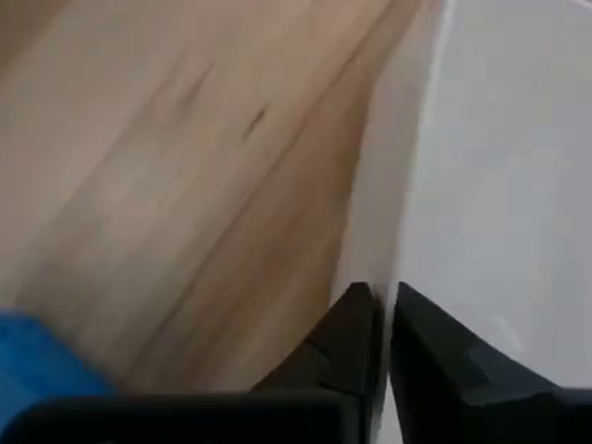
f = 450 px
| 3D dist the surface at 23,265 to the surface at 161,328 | 5.5 cm |
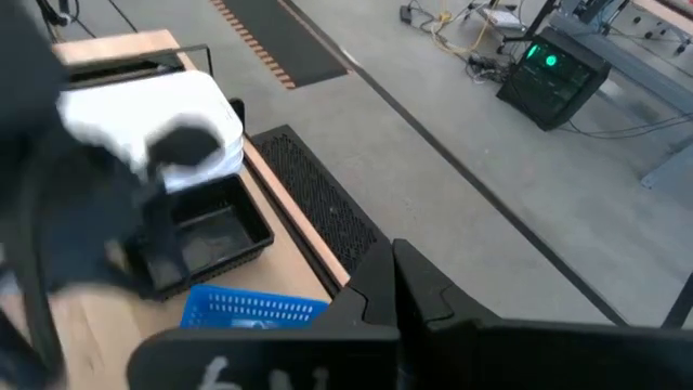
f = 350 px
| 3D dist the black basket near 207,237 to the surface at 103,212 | 30.5 cm |
